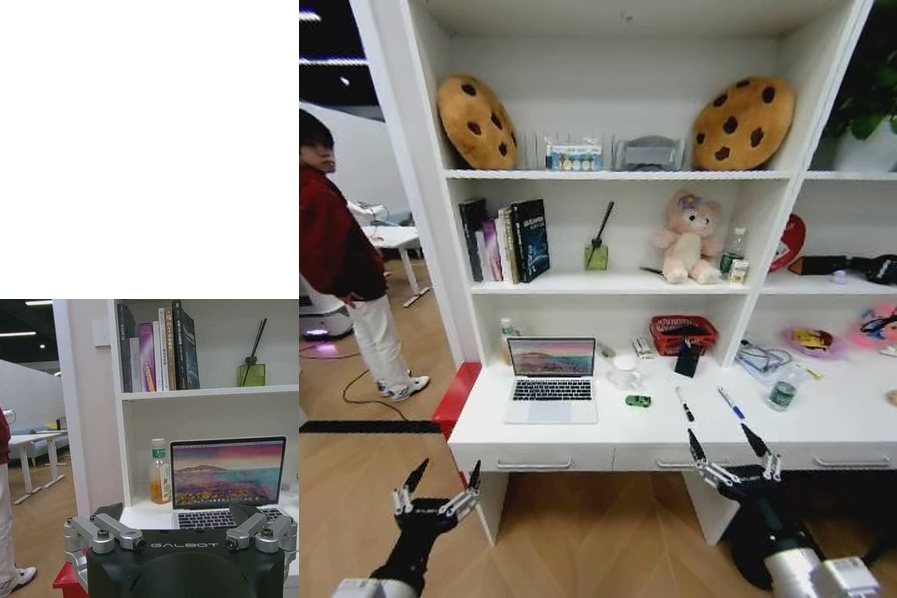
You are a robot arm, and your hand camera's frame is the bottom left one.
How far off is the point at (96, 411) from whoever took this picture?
The depth is 98 centimeters.

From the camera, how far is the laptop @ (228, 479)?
Approximately 65 centimeters.

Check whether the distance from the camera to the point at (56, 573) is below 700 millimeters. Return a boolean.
false

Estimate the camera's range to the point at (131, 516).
About 71 centimeters.

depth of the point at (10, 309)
I'd say 545 centimeters.

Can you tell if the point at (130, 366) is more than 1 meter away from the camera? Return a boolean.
false

